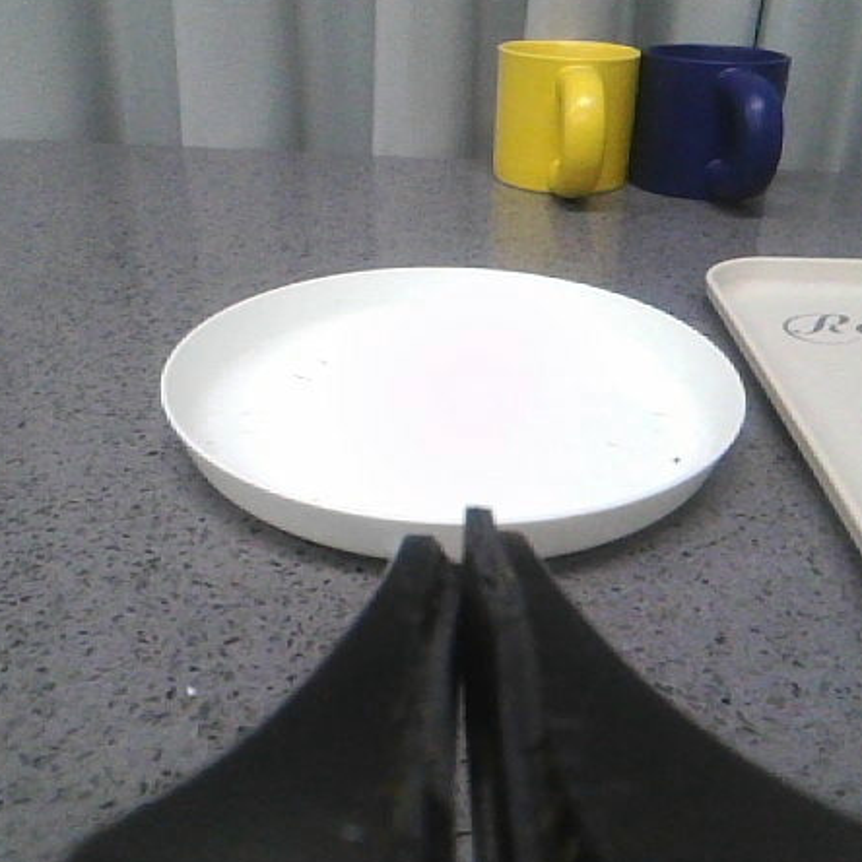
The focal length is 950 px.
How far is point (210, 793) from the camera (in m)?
0.06
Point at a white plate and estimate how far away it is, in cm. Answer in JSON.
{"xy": [455, 400], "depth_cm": 32.9}
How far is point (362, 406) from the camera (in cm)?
32.2
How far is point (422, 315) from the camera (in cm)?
38.8
